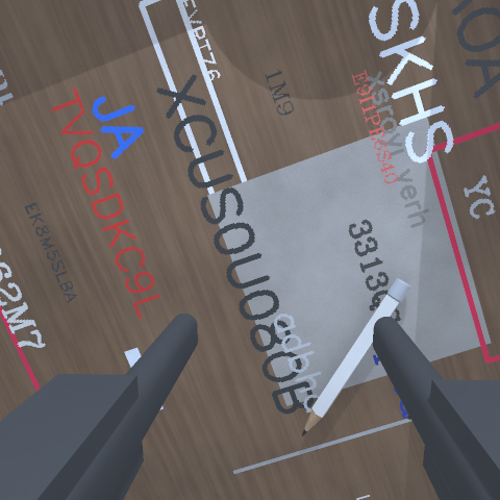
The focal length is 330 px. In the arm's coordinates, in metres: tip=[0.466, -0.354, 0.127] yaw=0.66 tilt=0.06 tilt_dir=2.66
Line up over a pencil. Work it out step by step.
Pencil: at (355, 353)
Where the gripper would land: (288, 296)
Error right in the image ~ 0.041 m
Error up in the image ~ -0.032 m
Image right, in the arm's axes = (cos(yaw), sin(yaw)) = (cos(0.66), sin(0.66)) = (0.790, 0.613)
Image up, in the arm's axes = (-sin(yaw), cos(yaw)) = (-0.613, 0.790)
Move = error right * image right + error up * image up = 0.041 * (0.790, 0.613) + (-0.032) * (-0.613, 0.790) = (0.052, 0.000) m
Target = tip + move = (0.466, -0.354) + (0.052, 0.000) = (0.518, -0.354) m
Length of the move = sqrt(0.052**2 + 0.000**2) = 0.052 m
Lined up already (within 0.02 m)? 0.052 >= 0.02, so no
